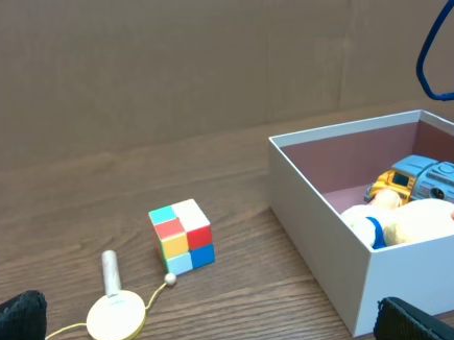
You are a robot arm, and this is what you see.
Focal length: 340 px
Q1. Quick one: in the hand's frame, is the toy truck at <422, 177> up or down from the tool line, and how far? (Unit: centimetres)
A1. Down: 6.0 cm.

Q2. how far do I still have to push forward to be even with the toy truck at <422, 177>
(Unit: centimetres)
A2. 22.5 cm.

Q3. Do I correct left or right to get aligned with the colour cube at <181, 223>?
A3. Left.

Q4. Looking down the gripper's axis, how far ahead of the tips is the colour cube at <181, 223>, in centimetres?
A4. 20.6 cm.

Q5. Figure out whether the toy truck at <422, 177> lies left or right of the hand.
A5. Right.

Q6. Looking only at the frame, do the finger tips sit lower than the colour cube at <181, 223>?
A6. Yes.

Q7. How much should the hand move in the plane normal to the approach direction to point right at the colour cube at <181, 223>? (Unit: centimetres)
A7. Left: 3.0 cm and down: 10.0 cm.

